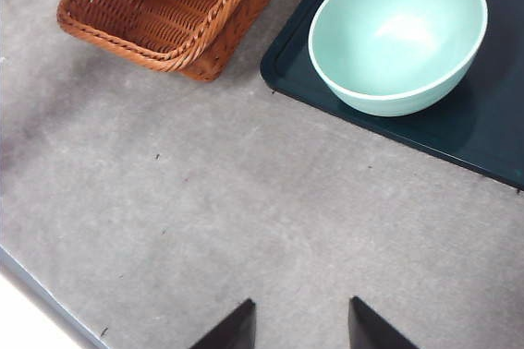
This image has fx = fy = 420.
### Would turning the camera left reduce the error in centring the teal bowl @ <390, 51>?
No.

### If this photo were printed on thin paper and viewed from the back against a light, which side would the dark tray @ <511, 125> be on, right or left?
Left.

